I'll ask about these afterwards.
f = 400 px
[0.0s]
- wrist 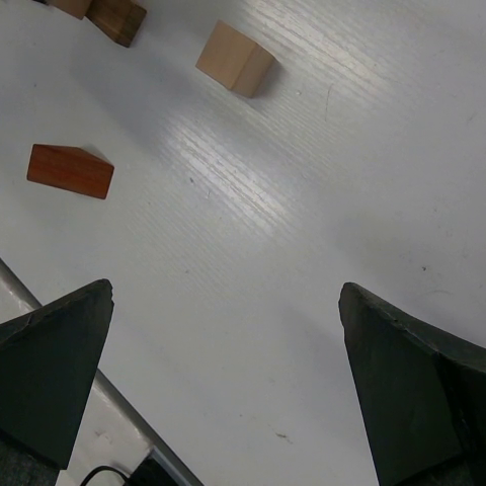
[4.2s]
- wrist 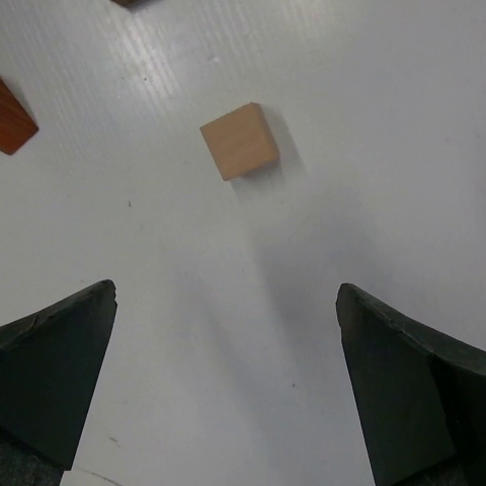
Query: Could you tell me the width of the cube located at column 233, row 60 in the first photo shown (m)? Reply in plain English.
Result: I'd estimate 0.040m.
